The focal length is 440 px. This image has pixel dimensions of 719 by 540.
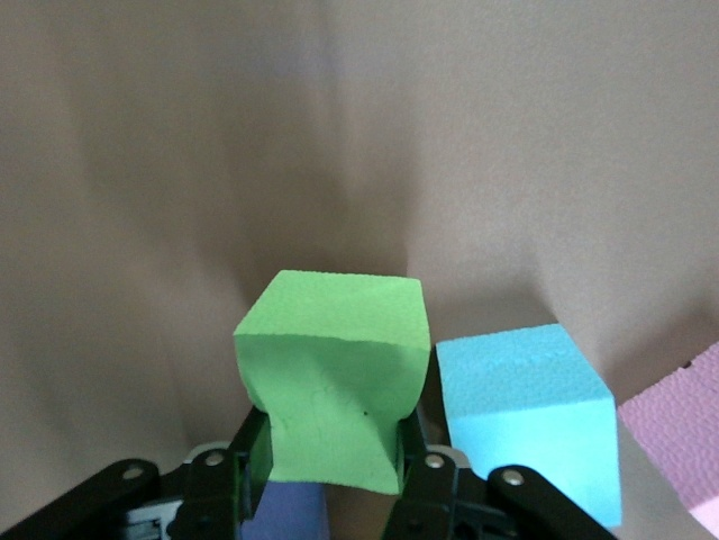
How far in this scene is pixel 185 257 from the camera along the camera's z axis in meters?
0.205

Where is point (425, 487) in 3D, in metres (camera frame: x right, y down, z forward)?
(0.015, 0.051, 0.104)

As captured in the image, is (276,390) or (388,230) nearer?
(276,390)

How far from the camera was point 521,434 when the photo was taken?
0.520 feet

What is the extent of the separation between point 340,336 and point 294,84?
0.108 metres

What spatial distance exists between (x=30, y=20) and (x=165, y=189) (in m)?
0.081

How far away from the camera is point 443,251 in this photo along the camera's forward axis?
0.643ft

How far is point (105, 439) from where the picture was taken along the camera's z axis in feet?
0.804

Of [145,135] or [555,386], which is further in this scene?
[145,135]

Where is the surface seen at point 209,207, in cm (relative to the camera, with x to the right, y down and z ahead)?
(-6.9, -3.0, 19.7)

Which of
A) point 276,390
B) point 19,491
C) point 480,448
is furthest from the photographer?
point 19,491

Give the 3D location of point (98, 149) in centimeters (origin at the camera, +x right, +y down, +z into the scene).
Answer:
(-11.7, -5.6, 19.1)

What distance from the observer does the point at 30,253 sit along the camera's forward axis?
0.210 metres

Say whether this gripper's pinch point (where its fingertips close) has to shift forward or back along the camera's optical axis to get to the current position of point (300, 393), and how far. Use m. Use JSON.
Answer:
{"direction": "back", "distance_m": 0.024}

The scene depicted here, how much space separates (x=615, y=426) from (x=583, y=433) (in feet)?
0.036

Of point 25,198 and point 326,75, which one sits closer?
point 326,75

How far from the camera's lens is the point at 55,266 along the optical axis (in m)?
0.212

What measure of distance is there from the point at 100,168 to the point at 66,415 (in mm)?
144

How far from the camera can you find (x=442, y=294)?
203 mm

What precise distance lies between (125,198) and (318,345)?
0.128 m

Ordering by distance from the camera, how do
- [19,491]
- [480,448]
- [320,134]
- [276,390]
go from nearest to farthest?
[276,390], [480,448], [320,134], [19,491]

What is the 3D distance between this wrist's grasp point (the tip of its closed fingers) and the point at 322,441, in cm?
2.0

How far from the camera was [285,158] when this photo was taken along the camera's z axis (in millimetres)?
187

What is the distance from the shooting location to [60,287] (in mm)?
215

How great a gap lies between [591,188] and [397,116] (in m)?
0.087

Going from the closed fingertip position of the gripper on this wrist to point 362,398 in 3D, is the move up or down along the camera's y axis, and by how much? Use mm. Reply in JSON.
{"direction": "up", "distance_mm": 23}

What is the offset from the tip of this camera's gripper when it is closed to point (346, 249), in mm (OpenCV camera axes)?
(3, -74, 35)
